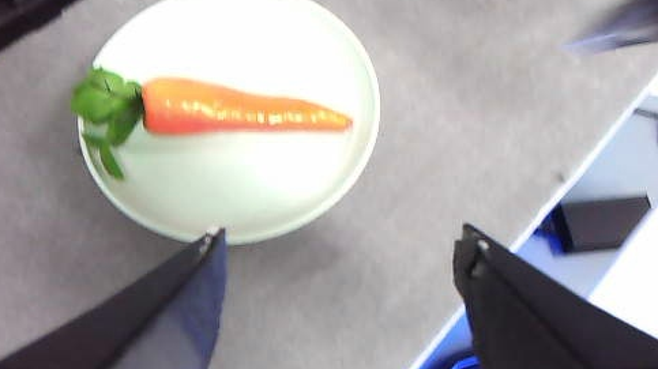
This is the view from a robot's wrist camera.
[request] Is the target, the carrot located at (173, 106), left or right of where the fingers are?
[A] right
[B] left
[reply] B
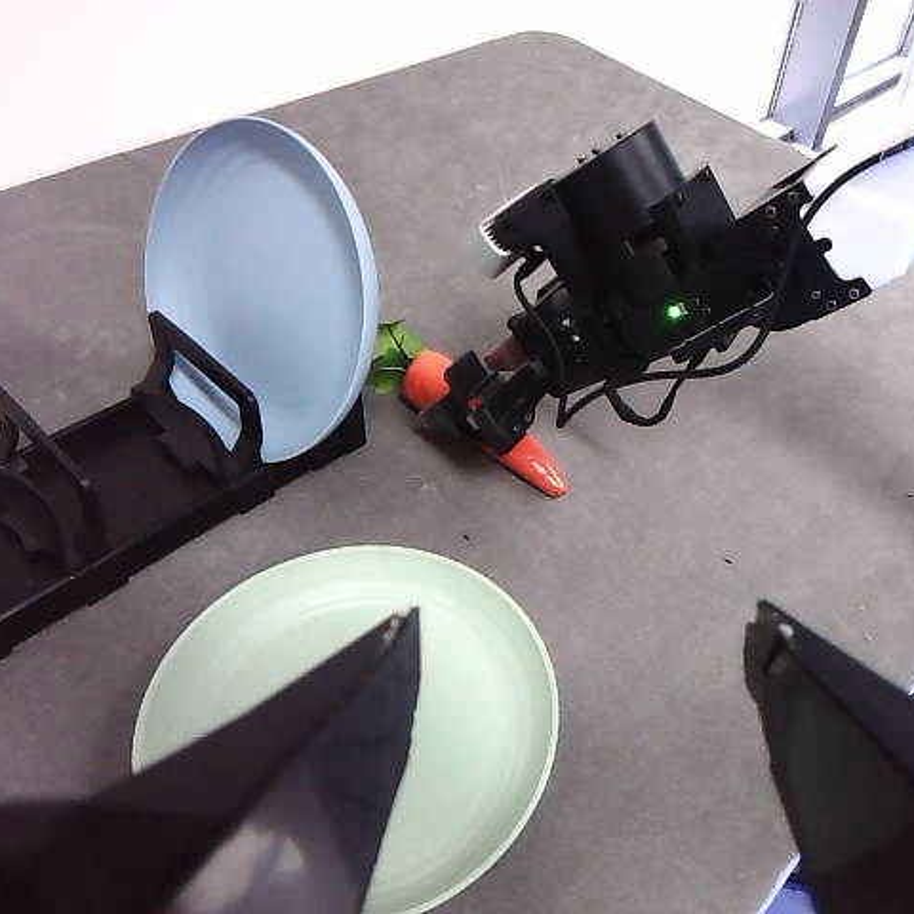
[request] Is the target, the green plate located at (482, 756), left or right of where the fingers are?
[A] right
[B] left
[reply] B
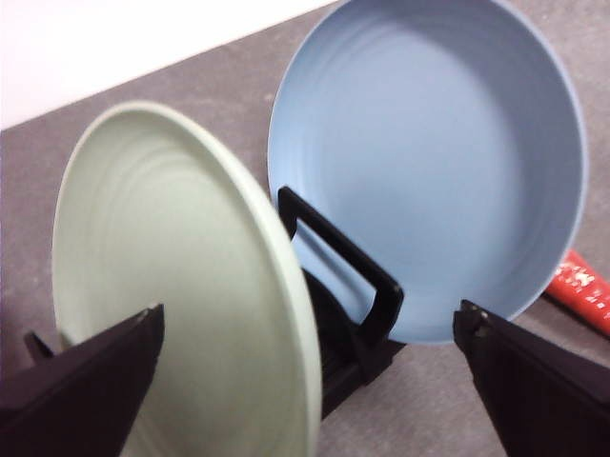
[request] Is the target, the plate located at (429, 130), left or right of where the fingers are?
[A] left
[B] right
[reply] B
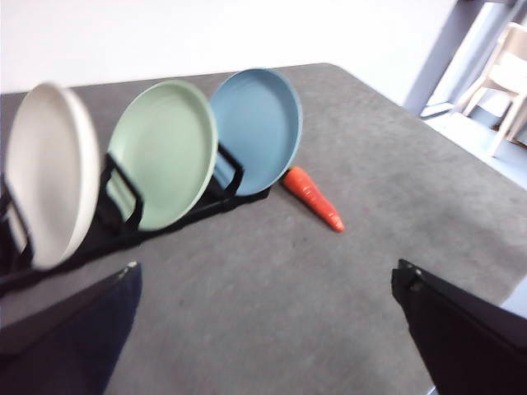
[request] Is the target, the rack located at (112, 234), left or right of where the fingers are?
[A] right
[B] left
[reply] B
